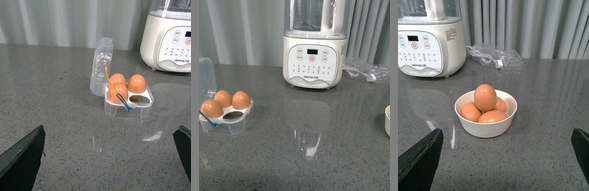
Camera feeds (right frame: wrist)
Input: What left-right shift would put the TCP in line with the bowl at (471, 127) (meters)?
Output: 0.043 m to the left
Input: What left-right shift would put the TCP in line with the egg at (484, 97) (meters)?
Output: 0.020 m to the left
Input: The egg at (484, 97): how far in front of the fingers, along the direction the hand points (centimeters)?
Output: Roughly 16.7 cm
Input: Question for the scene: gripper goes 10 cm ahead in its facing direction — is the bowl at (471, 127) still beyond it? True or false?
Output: True
